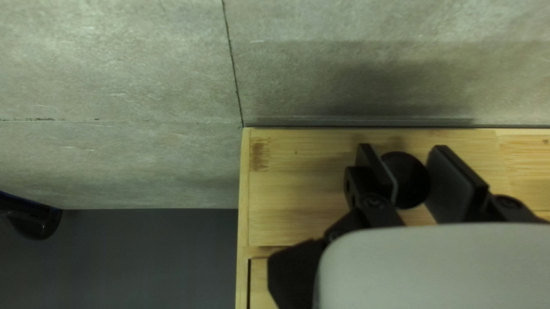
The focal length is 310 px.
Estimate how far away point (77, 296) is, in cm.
47.5
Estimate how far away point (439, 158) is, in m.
0.144
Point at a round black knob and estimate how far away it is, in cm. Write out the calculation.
Position in the image: (406, 179)
Edges: (400, 151), (416, 205)
Span in pixels = √((416 - 400)² + (205 - 151)²) = 56 px
Physical span ≈ 2.9 cm
Depth = focal length · physical span / span in pixels = 310 · 2.9 / 56 = 16.1 cm
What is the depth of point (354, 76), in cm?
15.9
